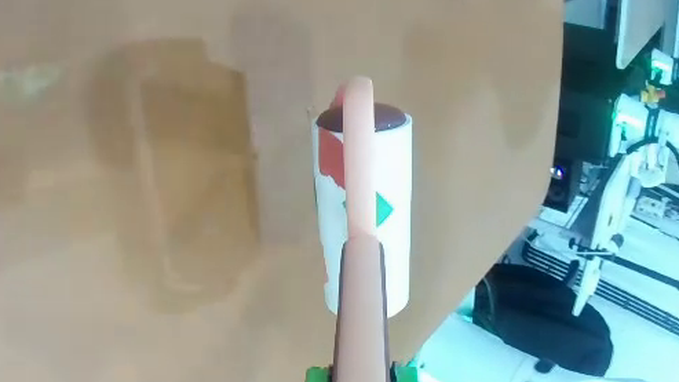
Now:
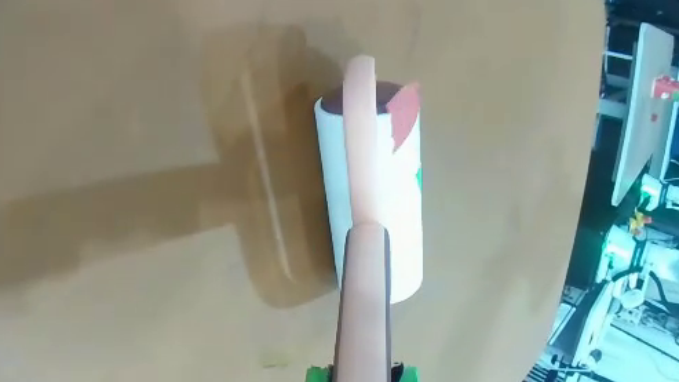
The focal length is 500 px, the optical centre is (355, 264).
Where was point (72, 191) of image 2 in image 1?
out of view
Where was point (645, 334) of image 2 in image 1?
[669, 227]
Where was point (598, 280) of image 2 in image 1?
[611, 154]
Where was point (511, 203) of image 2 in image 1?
out of view
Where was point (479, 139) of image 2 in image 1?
out of view
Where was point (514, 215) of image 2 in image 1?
out of view
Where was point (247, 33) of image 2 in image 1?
out of view
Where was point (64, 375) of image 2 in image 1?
out of view
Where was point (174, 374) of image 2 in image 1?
out of view
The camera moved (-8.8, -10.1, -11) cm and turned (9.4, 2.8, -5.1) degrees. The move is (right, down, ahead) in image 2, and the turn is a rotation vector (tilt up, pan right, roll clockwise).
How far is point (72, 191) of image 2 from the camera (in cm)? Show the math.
Match in image 1: out of view, so can't triangulate
Depth ≈ 14.3 cm
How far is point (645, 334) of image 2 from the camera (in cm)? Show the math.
Match in image 1: (669, 227)
Lens distortion: too large to triangulate
Depth ≈ 384.1 cm
